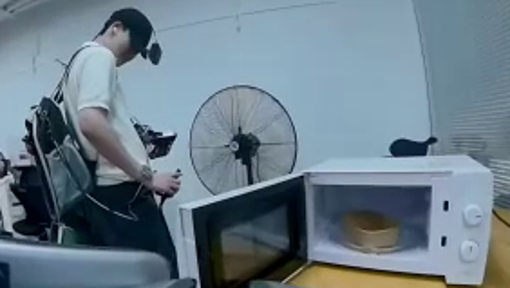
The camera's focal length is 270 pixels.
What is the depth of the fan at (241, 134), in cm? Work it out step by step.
True size ≈ 67.5 cm
Edges: (190, 149), (291, 121)
Apparent size = √((291 − 190)² + (149 − 121)²) = 105 px
Distance = focal length × true size ÷ apparent size = 270 × 67.5 ÷ 105 = 173.6 cm
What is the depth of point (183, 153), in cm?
230.3
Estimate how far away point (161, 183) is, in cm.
88.9
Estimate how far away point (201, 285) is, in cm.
42.2
